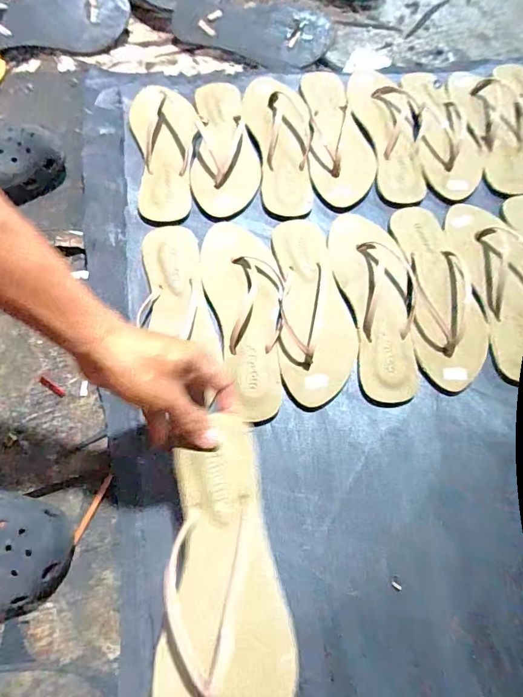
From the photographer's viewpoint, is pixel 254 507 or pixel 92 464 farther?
pixel 92 464

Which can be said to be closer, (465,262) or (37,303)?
(37,303)

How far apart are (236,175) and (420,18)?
1.585 feet

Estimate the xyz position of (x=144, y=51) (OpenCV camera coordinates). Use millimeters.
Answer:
(-189, -482, 703)

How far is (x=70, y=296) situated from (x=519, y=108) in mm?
681

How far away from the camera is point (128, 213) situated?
1.806 ft

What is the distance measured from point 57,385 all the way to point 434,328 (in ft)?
1.472

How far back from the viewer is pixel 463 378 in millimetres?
501

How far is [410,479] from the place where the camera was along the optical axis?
473 mm

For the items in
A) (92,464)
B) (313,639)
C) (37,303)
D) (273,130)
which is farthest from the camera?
(273,130)

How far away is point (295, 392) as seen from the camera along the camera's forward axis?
0.486 meters

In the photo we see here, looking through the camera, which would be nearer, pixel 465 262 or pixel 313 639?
pixel 313 639

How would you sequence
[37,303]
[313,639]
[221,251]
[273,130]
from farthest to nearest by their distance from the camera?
[273,130], [221,251], [313,639], [37,303]

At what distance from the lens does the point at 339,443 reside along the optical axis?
0.482 meters

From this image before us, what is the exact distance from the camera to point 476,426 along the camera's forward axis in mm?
493

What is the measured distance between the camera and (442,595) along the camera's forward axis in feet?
1.437

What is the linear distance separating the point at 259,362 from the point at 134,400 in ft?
0.618

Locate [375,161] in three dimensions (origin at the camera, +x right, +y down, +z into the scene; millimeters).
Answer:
(158, -259, 601)

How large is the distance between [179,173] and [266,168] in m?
0.116

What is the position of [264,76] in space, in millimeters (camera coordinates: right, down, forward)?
(4, -413, 658)

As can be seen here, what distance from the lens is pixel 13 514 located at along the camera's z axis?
417 mm

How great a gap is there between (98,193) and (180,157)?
0.119 meters

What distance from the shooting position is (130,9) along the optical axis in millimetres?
697
